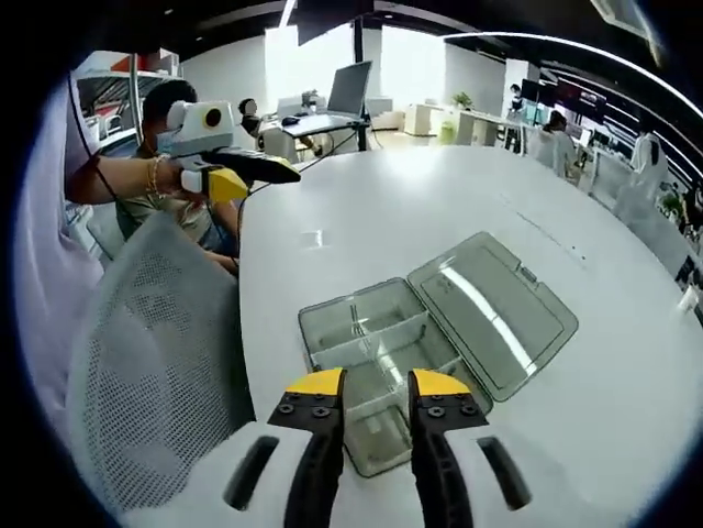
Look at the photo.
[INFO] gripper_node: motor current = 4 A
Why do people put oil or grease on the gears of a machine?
It reduces friction and wear so the gears turn smoothly and last longer.
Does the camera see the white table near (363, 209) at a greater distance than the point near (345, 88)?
no
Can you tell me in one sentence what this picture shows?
A gripper with yellow-tipped jaws reaches over an open, see-through compartment box on a white table in a busy office.
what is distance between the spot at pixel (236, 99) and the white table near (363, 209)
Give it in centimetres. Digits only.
447.9
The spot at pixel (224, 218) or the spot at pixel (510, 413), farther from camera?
spot at pixel (224, 218)
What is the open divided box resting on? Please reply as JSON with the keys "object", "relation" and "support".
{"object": "open divided box", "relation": "on", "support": "white table"}
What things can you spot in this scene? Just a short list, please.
Clear divided box, white table, mesh chair, gripper, monitors, plants, people
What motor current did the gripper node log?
The gripper node logged a motor current of 4 A.
